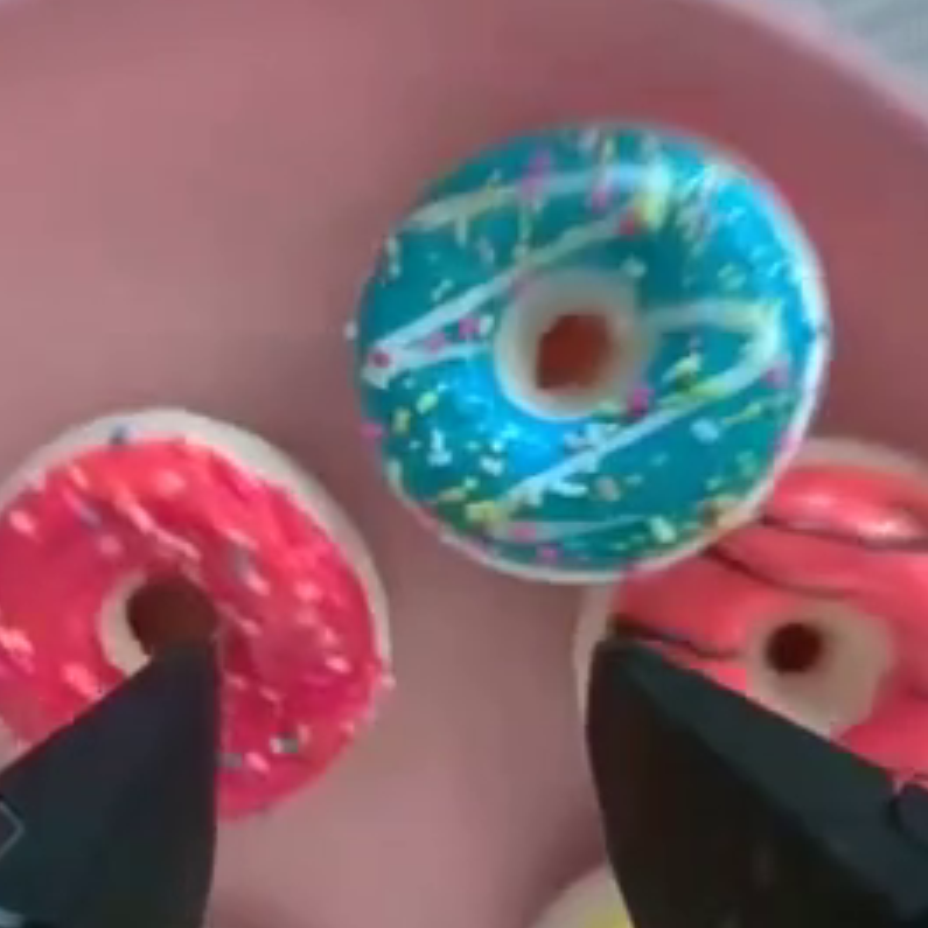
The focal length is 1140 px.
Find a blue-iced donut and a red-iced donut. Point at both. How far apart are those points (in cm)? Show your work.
Blue-iced donut: at (593, 327), depth ≈ 11.6 cm
Red-iced donut: at (166, 534), depth ≈ 12.5 cm
Offset across the image ≈ 5.0 cm
Depth offset = 12.5 − 11.6 = 0.9 cm
Distance = √(offset across the image² + depth offset²) = √(5.0² + 0.9²) = 5.1 cm
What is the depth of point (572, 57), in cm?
11.4
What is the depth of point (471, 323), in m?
0.119
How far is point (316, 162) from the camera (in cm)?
12.8
